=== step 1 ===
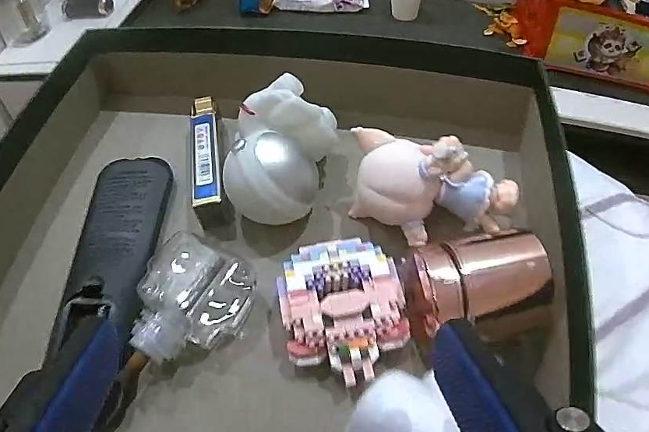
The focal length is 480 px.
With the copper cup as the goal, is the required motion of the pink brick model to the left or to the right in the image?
right
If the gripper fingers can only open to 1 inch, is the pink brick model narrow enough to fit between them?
no
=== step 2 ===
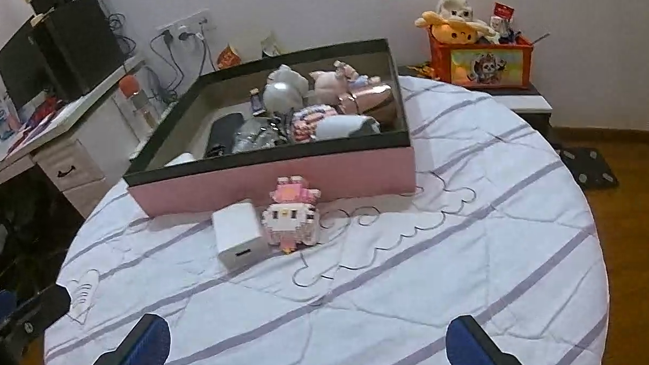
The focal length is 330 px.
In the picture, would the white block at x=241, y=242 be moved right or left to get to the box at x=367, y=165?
right
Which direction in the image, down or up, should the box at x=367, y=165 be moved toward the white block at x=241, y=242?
down
